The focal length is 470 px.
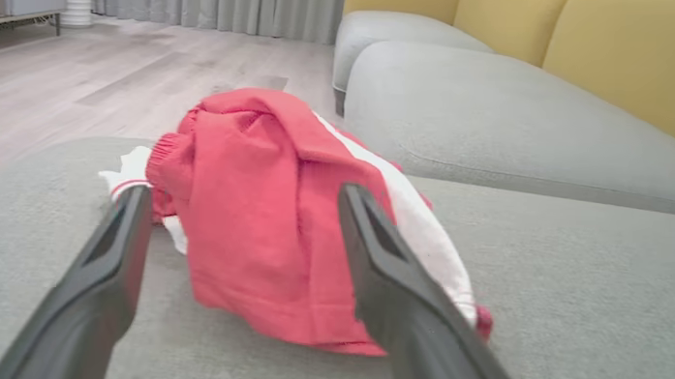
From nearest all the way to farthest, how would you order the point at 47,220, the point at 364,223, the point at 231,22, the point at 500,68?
the point at 364,223, the point at 47,220, the point at 500,68, the point at 231,22

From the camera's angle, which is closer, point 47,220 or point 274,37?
point 47,220

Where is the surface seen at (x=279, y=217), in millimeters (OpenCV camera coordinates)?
(-30, 14, 244)

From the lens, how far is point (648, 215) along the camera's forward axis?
0.512m

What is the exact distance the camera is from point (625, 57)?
4.087 ft

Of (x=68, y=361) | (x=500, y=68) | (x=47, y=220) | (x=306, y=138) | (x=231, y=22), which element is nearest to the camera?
(x=68, y=361)

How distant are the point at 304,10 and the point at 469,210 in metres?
3.461

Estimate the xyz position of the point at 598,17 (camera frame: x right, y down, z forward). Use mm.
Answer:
(703, -473, 1406)

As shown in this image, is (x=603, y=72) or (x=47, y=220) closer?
(x=47, y=220)

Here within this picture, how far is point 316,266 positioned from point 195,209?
0.067 m

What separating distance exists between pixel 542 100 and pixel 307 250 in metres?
0.875

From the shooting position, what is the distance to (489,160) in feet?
2.292

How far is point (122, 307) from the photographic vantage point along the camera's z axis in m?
0.078

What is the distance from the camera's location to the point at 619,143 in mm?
807

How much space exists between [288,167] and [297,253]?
0.051m

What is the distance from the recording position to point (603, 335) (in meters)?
0.305

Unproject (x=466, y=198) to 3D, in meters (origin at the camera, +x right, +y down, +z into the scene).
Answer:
(0.115, 0.008, 0.464)

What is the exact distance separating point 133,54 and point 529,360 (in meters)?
2.586

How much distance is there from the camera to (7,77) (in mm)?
1720

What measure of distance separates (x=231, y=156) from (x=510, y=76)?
106.7cm

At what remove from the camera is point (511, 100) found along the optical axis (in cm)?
92.6

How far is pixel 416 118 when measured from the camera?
31.66 inches

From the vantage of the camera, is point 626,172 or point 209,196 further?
point 626,172
